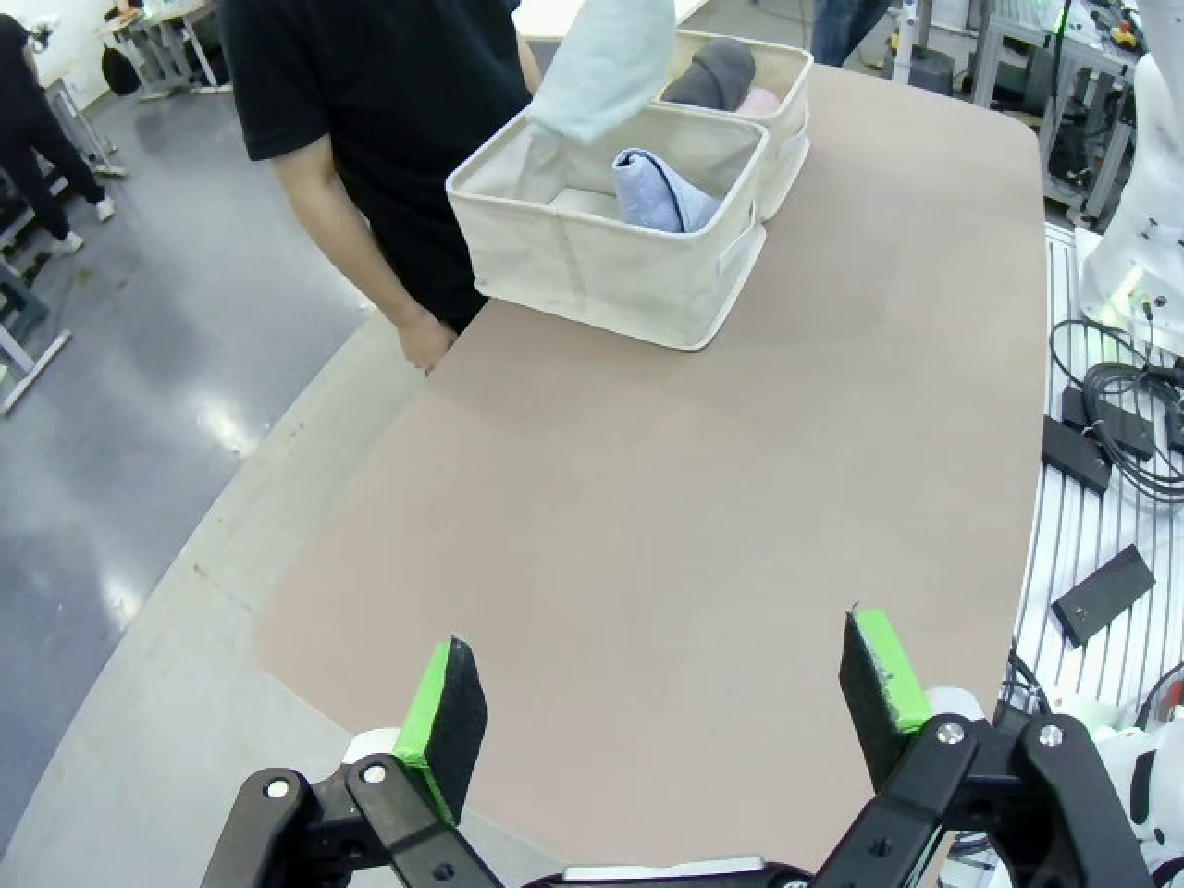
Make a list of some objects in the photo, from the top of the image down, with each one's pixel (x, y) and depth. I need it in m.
- white fabric storage bin: [783, 71], 0.762 m
- dark gray rolled cloth: [720, 76], 0.707 m
- pink rolled cloth: [759, 102], 0.810 m
- blue rolled cloth: [650, 193], 0.541 m
- white fabric storage bin: [537, 213], 0.588 m
- black rectangular box: [1094, 604], 0.568 m

